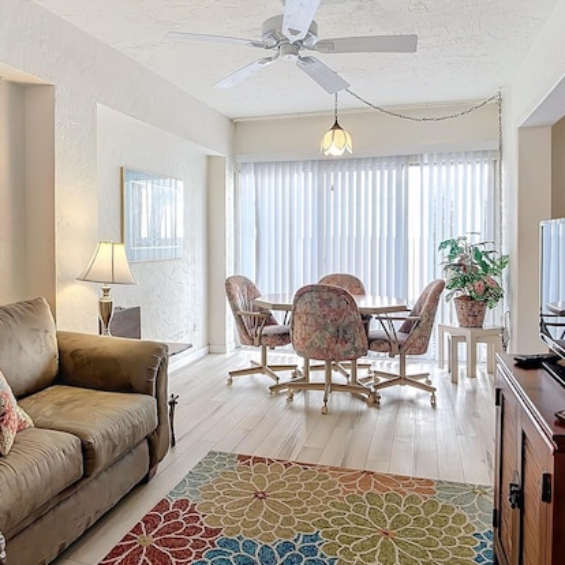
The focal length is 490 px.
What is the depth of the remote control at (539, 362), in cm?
175.3
